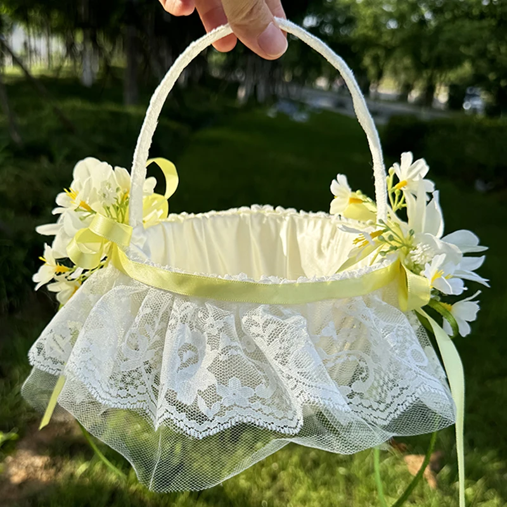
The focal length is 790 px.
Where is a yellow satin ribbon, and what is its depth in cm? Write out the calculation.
Position in the image: (253, 288)
Edge pixels: (111, 260), (387, 283)
Apparent span = sqrt((387 - 111)^2 + (283 - 260)^2) = 277 px
True span: about 12.8 cm
Distance = focal length * true span / apparent span = 790 * 12.8 / 277 = 36.5 cm
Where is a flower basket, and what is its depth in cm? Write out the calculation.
Position in the image: (251, 316)
Edge pixels: (38, 339), (475, 305)
Apparent span = sqrt((475 - 38)^2 + (339 - 305)^2) = 438 px
True span: about 21.0 cm
Distance = focal length * true span / apparent span = 790 * 21.0 / 438 = 37.9 cm
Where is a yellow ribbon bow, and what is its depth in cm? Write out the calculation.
Position in the image: (116, 231)
Edge pixels: (74, 262), (177, 177)
Apparent span = sqrt((177 - 74)^2 + (262 - 177)^2) = 134 px
True span: about 6.8 cm
Distance = focal length * true span / apparent span = 790 * 6.8 / 134 = 40.1 cm
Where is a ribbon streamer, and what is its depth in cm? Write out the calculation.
Position in the image: (52, 402)
Edge pixels: (41, 429), (63, 375)
Apparent span = sqrt((63 - 41)^2 + (429 - 375)^2) = 58 px
True span: about 3.1 cm
Distance = focal length * true span / apparent span = 790 * 3.1 / 58 = 42.2 cm
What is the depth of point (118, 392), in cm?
36.6
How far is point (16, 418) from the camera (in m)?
0.547
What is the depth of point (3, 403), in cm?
55.4
